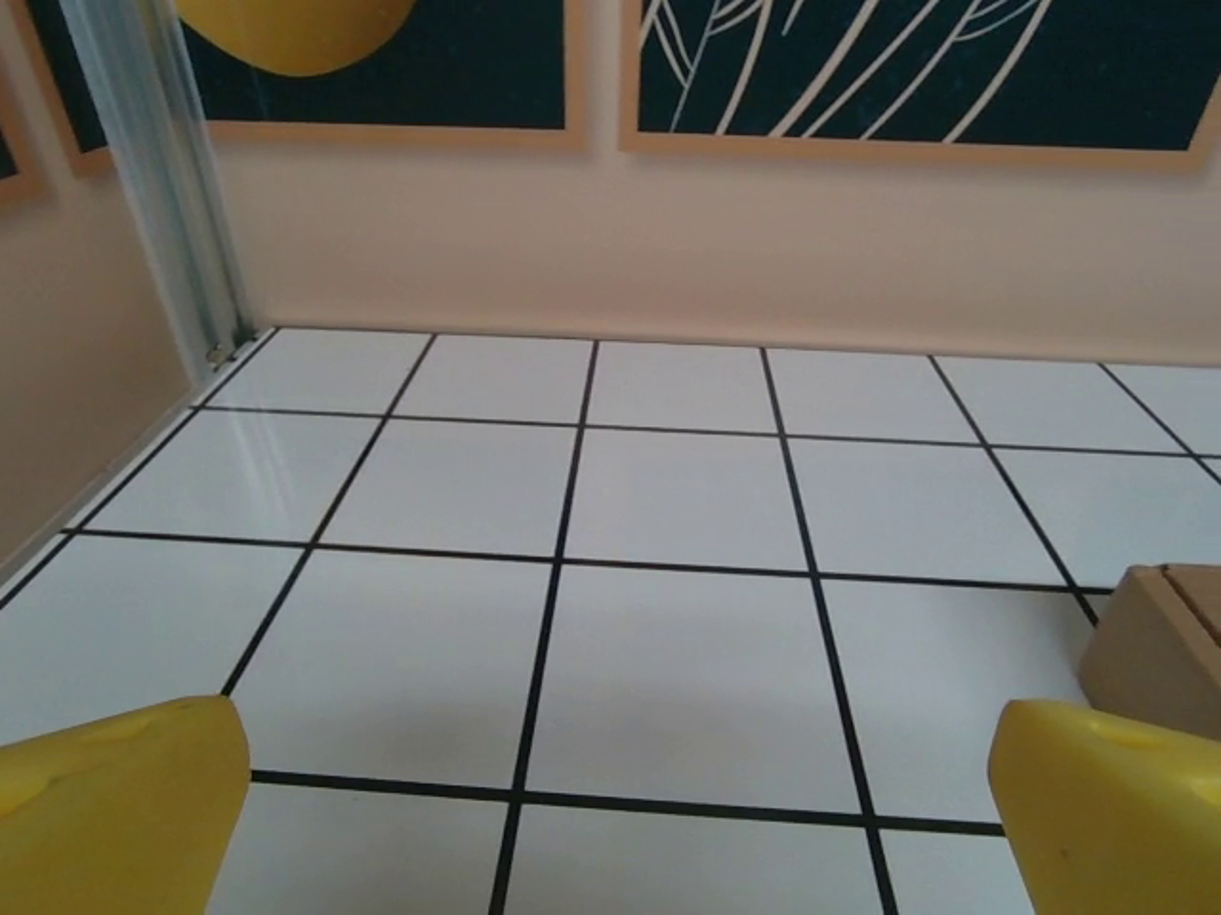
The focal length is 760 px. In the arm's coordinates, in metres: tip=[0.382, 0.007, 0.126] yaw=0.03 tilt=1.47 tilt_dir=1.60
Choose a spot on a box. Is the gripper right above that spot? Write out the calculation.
Box: at (1151, 666)
Where the gripper would land: below the picture
Gap right in the picture ≈ 0.156 m
Gap up in the picture ≈ 0.088 m
Picture right, in the arm's axes = (cos(yaw), sin(yaw)) = (cos(0.03), sin(0.03)) = (1.000, 0.030)
Picture up, in the arm's axes = (-sin(yaw), cos(yaw)) = (-0.030, 1.000)
Move = gap right * picture right + gap up * picture up = 0.156 * (1.000, 0.030) + 0.088 * (-0.030, 1.000) = (0.153, 0.093) m
Target = tip + move = (0.382, 0.007) + (0.153, 0.093) = (0.535, 0.100) m
Distance to move = sqrt(0.153^2 + 0.093^2) = 0.179 m
Lined up (within 0.02 m)? 0.179 >= 0.02, so no
